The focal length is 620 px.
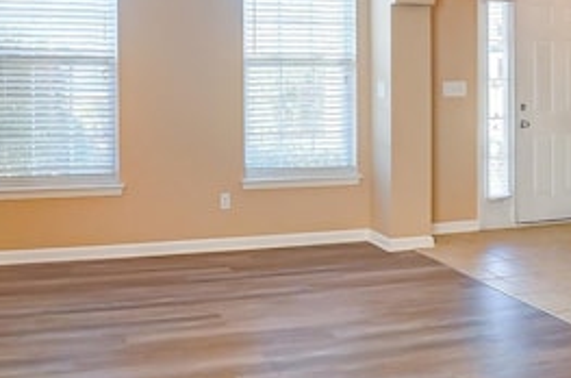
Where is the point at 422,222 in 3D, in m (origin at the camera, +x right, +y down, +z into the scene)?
(1.07, 0.24, 5.10)

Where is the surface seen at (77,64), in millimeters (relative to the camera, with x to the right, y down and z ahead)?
(-1533, -922, 4368)

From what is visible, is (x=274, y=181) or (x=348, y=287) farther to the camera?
(x=274, y=181)

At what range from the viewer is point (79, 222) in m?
4.56

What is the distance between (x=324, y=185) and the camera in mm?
5130

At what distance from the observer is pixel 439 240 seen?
5287 millimetres

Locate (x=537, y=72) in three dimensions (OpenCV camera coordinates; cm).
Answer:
(226, -108, 567)

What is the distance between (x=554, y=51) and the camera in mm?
5711

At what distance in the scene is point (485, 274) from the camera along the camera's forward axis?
4.39 m

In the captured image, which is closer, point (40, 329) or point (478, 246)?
point (40, 329)

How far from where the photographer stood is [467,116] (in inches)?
214

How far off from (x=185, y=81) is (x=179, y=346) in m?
2.18

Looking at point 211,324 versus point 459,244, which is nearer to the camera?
point 211,324

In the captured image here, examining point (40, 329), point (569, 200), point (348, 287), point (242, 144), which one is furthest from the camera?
point (569, 200)

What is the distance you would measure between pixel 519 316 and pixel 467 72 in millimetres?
2443

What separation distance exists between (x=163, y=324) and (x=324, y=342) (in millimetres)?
868

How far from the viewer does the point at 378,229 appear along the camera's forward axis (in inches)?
204

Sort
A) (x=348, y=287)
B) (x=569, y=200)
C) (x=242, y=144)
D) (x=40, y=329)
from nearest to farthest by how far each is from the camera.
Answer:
(x=40, y=329)
(x=348, y=287)
(x=242, y=144)
(x=569, y=200)

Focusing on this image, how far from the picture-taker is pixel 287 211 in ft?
16.6

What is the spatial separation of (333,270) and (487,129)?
2102 millimetres

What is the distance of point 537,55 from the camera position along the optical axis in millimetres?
5643

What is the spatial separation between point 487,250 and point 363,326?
193cm

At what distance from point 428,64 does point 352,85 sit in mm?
625
